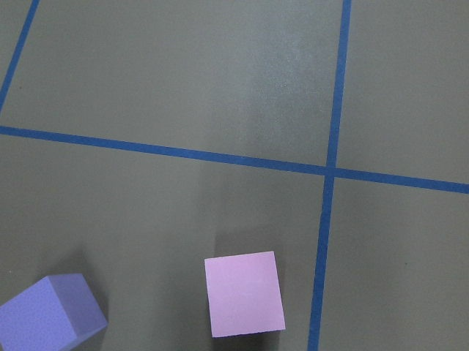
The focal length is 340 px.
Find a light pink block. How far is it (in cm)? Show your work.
Location: (245, 301)
Opposite edges: (240, 255), (249, 334)
Apparent size = sqrt((249 - 240)^2 + (334 - 255)^2) = 80 px
Real size ≈ 6.0 cm
Distance from the camera = focal length * real size / apparent size = 340 * 6.0 / 80 = 25.5 cm
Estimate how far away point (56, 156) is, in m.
0.377
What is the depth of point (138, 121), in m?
0.380
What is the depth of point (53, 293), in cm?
29.2
